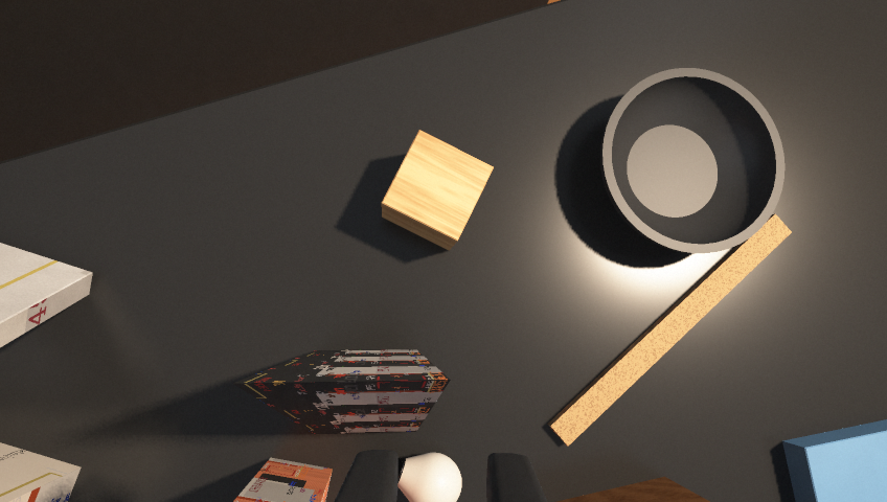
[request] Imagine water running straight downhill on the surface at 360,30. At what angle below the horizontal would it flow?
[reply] about 90 degrees
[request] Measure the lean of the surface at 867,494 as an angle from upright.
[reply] about 90 degrees
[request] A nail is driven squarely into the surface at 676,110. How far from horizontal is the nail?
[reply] about 50 degrees
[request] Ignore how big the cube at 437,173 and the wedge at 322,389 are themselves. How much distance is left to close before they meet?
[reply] about 2.0 inches
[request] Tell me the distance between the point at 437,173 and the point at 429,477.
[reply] about 5.2 inches
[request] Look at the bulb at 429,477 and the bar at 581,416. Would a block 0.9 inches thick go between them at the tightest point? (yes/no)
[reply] yes
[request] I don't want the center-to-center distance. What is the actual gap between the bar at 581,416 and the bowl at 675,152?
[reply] about 0.6 inches
